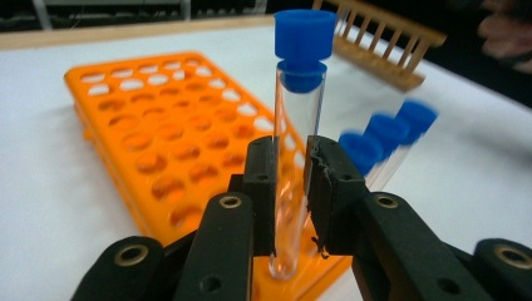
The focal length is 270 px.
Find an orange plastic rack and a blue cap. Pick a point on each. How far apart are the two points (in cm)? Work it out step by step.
Orange plastic rack: at (172, 119), depth ≈ 19.6 cm
Blue cap: at (415, 113), depth ≈ 12.4 cm
Gap in the image plane ≈ 13.6 cm
Depth gap = 19.6 - 12.4 = 7.2 cm
Straight-line distance = √(gap in the image plane² + depth gap²) = √(13.6² + 7.2²) = 15.4 cm
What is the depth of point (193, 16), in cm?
225.2
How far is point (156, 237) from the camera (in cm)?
13.2
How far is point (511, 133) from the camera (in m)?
0.396
